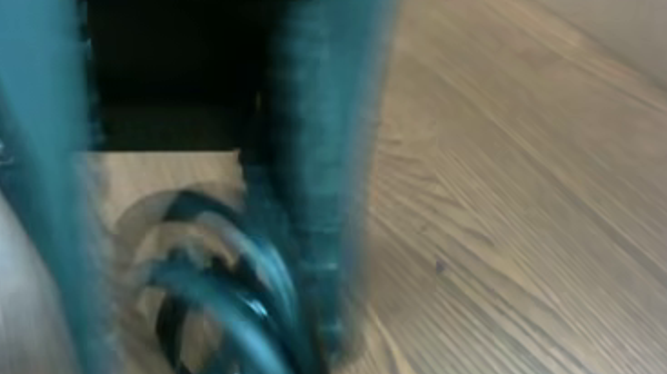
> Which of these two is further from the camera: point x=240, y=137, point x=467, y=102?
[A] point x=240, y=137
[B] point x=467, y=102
B
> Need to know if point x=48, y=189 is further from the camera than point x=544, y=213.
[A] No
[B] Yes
A
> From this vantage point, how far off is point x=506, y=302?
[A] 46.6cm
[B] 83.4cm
A
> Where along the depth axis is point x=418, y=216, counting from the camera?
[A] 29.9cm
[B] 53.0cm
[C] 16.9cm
B
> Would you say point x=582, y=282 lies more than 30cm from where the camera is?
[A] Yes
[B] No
A
